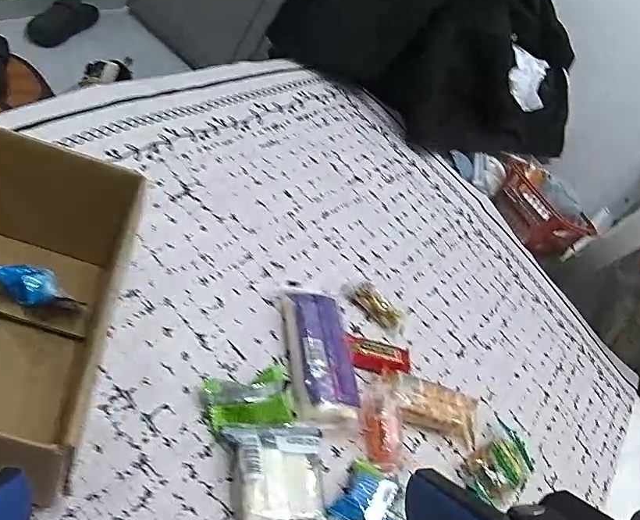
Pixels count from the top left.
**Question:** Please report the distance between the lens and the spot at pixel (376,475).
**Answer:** 38.4 centimetres

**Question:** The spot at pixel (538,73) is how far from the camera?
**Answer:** 86.2 centimetres

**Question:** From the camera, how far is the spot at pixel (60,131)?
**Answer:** 46.5 centimetres

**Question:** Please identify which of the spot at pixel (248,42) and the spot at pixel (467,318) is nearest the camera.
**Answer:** The spot at pixel (467,318)

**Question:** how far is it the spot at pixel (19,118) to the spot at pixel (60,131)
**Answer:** 4.0 centimetres

